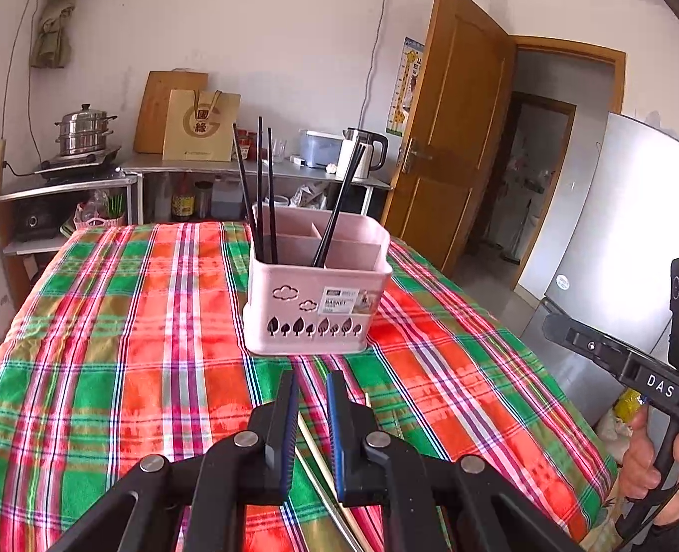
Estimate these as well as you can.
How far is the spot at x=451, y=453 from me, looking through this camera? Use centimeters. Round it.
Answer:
25
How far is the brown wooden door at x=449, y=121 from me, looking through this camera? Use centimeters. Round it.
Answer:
140
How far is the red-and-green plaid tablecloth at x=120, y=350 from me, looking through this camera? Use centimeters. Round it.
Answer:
26
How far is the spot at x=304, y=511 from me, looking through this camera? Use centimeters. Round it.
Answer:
18
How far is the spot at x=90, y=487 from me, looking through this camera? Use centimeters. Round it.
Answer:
13
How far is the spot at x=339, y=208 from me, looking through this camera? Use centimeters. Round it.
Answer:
31
